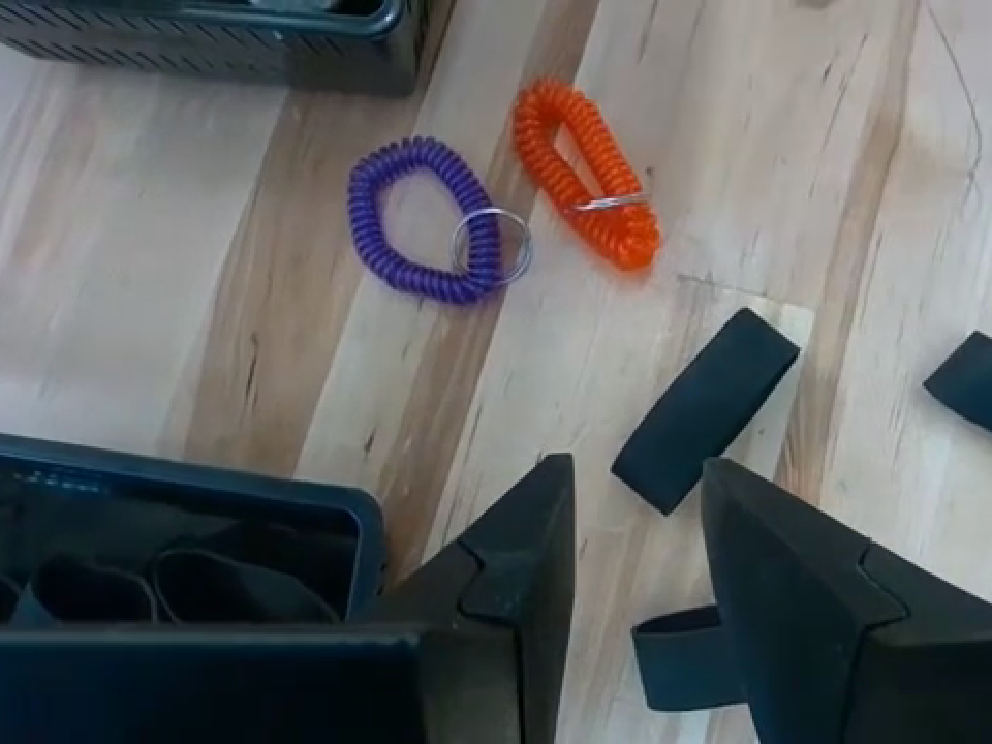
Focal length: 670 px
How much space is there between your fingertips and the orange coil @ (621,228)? roughly 0.097 meters
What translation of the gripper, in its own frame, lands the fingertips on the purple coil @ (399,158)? left by 0.062 meters, then up by 0.049 meters, then forward by 0.114 meters
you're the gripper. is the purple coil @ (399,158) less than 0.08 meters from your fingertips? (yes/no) no
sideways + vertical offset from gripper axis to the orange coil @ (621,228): right by 0.003 meters, then up by 0.031 meters
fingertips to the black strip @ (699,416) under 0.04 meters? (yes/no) no
